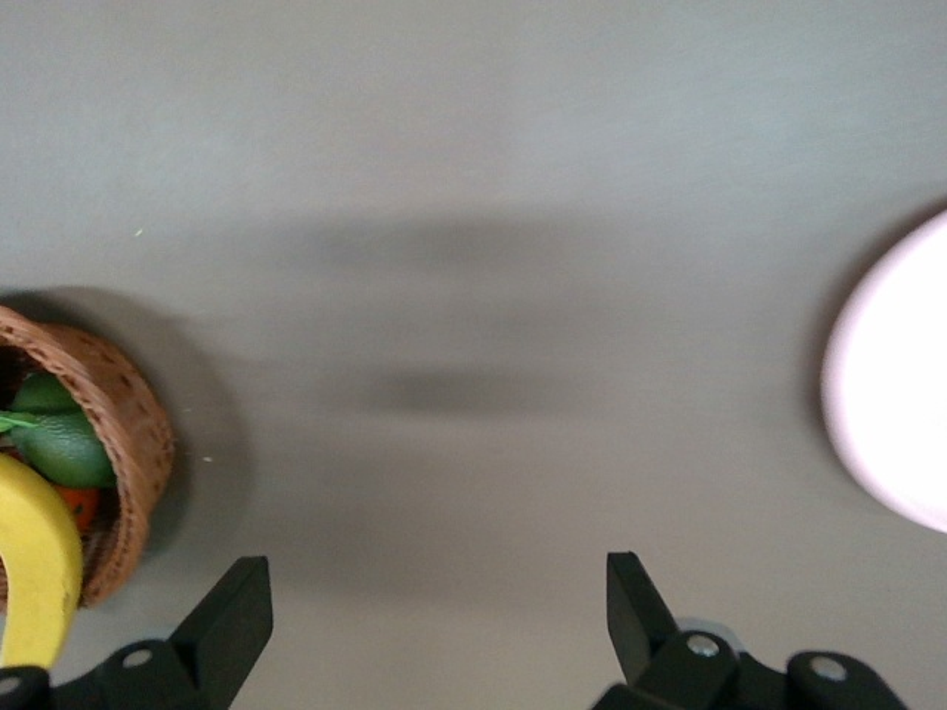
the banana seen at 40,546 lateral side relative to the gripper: left
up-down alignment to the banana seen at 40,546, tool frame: down 79 mm
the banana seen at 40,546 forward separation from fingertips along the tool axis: 182 mm
